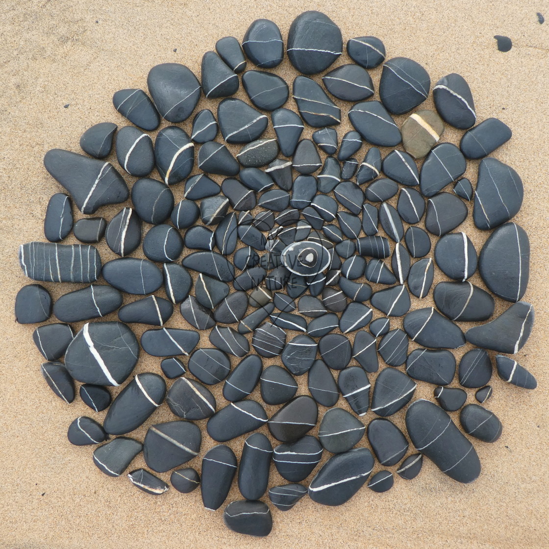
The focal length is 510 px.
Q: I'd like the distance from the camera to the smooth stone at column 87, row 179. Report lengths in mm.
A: 760
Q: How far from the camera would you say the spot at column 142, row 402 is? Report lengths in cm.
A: 75.6
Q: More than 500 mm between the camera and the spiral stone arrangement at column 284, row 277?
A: Yes.
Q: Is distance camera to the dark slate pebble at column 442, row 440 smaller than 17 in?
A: No.
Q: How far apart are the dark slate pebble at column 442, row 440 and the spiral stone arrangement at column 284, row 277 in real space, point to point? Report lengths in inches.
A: 13.2
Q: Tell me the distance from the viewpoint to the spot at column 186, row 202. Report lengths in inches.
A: 30.2
